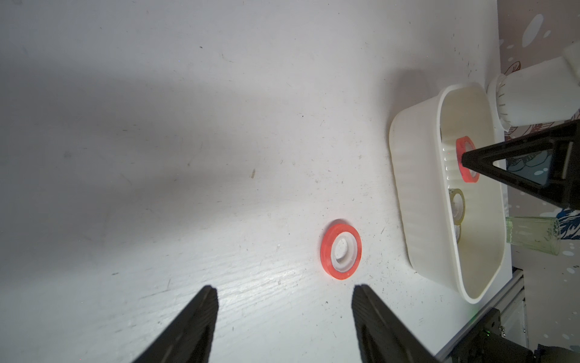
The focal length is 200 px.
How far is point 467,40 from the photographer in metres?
0.412

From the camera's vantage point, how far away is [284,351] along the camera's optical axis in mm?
188

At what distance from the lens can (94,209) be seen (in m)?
0.125

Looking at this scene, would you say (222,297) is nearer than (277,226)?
Yes

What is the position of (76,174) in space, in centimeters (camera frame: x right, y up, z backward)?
(-12.7, 0.2, -12.2)

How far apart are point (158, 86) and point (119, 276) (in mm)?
122

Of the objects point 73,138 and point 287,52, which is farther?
point 287,52

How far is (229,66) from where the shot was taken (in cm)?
17.0

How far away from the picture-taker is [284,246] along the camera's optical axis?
0.190m

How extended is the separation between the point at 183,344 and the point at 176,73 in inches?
6.17

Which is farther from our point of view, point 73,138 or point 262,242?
point 262,242

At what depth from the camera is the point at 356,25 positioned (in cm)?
24.8

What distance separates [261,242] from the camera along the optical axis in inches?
7.05

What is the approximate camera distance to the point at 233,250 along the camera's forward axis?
167 millimetres

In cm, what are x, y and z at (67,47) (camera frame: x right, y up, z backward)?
(-13.2, 7.3, -12.2)

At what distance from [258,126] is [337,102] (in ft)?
0.335

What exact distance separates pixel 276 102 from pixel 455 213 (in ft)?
0.997
